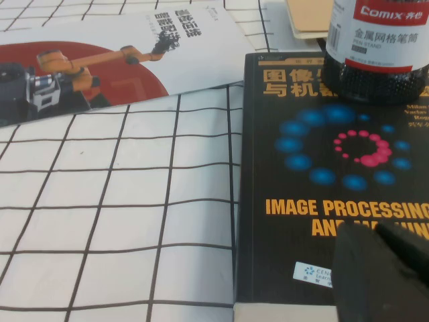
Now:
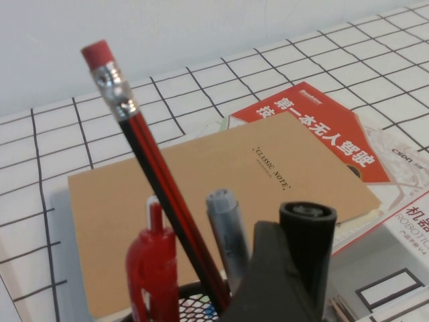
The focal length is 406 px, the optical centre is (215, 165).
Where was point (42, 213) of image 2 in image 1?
[258, 9]
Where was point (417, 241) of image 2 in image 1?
out of view
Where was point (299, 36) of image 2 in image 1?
out of view
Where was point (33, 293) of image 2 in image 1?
[253, 35]
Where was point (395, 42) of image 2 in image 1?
out of view
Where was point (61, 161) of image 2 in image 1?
out of view
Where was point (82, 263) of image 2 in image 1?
[291, 15]
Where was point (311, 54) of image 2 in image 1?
out of view
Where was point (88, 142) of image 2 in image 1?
out of view
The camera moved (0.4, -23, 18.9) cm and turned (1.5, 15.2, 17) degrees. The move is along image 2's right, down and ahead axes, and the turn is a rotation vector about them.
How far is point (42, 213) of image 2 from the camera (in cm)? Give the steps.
Same point in image 1: (258, 9)
Lens distortion: small
With the camera's turn undone = (258, 9) rotated by (-1.5, -15.2, -17) degrees = (104, 28)
Shift in y = 28 - 213 = -185 px
Pixels from centre = 28 - 165 = -137 px
Depth = (focal length × move down - pixels from centre × move ahead) / shift = (406 × (-23) - (-137) × 18.9) / (-185) = (-9338 - (-2589.3)) / (-185) = -6748.7 / (-185) = 36.5 cm
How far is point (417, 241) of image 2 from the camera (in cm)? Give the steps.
Same point in image 1: out of view, so can't triangulate
Depth ≈ 30.2 cm
